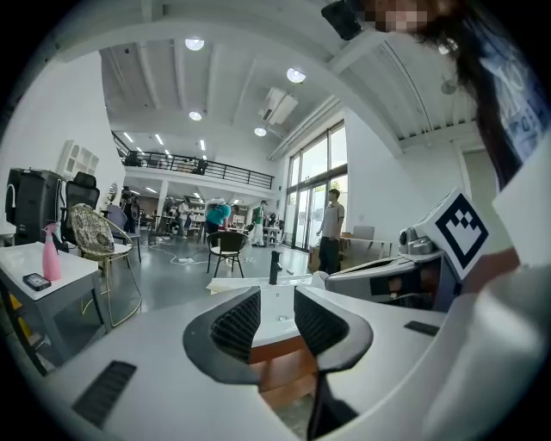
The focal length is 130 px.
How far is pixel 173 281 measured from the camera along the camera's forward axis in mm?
1238

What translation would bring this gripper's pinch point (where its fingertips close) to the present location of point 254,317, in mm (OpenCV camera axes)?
(-27, 22, -20)

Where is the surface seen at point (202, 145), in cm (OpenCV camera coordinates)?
(-317.7, -328.4, 461.1)

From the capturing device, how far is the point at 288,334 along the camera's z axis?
0.305 meters

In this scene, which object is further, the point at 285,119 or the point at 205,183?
the point at 205,183

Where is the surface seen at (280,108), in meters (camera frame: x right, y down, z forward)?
(0.085, -3.964, 3.620)

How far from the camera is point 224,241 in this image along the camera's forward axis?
1.434 metres

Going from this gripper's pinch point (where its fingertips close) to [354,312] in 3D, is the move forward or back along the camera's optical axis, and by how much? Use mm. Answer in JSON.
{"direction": "back", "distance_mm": 54}

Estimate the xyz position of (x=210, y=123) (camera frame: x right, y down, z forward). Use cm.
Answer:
(-281.6, -418.6, 432.2)

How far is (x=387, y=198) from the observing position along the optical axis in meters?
1.957

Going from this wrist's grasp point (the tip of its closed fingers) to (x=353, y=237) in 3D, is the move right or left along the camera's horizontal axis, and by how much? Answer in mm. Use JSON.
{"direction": "right", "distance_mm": 1396}

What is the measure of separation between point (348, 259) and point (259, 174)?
529.2cm

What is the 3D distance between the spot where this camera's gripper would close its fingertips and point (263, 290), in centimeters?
54.2

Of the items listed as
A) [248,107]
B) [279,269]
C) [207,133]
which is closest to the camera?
[279,269]

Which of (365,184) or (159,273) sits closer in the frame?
(159,273)

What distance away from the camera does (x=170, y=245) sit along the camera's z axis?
9.028ft

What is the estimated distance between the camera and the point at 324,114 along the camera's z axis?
321.9 centimetres

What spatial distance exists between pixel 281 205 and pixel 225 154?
3399 mm

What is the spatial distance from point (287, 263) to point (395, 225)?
228.3 cm

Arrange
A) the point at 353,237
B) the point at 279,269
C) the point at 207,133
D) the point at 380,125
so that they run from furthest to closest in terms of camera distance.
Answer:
the point at 207,133 > the point at 353,237 > the point at 380,125 > the point at 279,269

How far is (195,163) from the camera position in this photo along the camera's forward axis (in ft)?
16.031

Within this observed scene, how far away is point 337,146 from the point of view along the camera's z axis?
11.368ft

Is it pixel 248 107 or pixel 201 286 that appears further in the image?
pixel 248 107

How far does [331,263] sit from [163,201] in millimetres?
5994

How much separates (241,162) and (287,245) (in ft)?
13.909

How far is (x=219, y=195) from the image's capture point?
18.361ft

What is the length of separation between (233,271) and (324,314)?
210.5 cm
